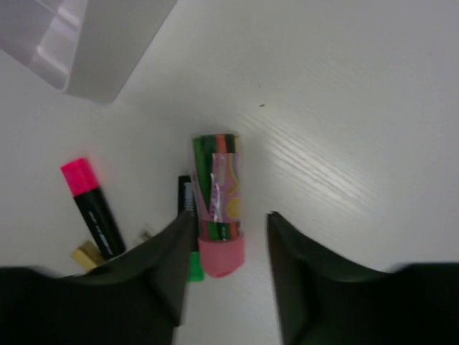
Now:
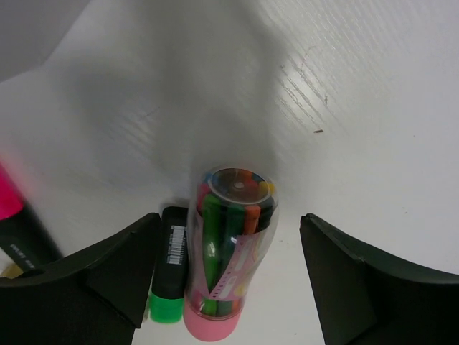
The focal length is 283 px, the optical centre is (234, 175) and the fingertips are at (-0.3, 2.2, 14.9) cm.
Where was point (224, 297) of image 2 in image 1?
[220, 217]
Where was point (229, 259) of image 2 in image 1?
[214, 174]
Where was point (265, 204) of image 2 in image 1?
[228, 135]
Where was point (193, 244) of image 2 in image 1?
[196, 190]
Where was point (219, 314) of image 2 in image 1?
[222, 237]
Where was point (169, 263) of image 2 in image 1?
[185, 210]
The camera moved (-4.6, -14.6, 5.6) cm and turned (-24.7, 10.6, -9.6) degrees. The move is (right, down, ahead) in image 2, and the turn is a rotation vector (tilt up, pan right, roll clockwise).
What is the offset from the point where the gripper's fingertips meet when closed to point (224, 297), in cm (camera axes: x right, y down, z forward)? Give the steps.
In image 1: (220, 217)
Lens distortion: small
Corrected for the turn = (220, 217) rotated by (24.7, -10.6, 9.6) degrees = (168, 84)
Disparity in y = 84 - 297 = -213 px
Pixels from centre = 84 - 175 = -91 px
Depth = (focal length × move down - pixels from centre × move ahead) / disparity = (283 × (-14.6) - (-91) × 5.6) / (-213) = (-4131.8 - (-509.6)) / (-213) = -3622.2 / (-213) = 17.0 cm
Right of the camera = (x - centre x) × depth / focal length = (224 - 234) × 17.0 / 283 = -0.6 cm
Down from the camera = (y - centre y) × depth / focal length = (297 - 175) × 17.0 / 283 = 7.3 cm
Offset = (right, down, depth) - fingertips = (-0.6, 7.3, 17.0) - (-0.3, 2.2, 14.9) = (-0.3, 5.1, 2.1) cm
Would the fingertips close on that exact spot? no
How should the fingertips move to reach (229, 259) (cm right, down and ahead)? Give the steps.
In image 1: (214, 174)
Lens distortion: small
Corrected for the turn = (214, 174) rotated by (24.7, -10.6, 9.6) degrees = (166, 33)
Disparity in y = 33 - 259 = -226 px
Pixels from centre = 33 - 175 = -142 px
Depth = (focal length × move down - pixels from centre × move ahead) / disparity = (283 × (-14.6) - (-142) × 5.6) / (-226) = (-4131.8 - (-795.2)) / (-226) = -3336.6 / (-226) = 14.8 cm
Right of the camera = (x - centre x) × depth / focal length = (229 - 234) × 14.8 / 283 = -0.3 cm
Down from the camera = (y - centre y) × depth / focal length = (259 - 175) × 14.8 / 283 = 4.4 cm
Offset = (right, down, depth) - fingertips = (-0.3, 4.4, 14.8) - (-0.3, 2.2, 14.9) = (0.0, 2.2, -0.1) cm
Would the fingertips close on that exact spot? maybe
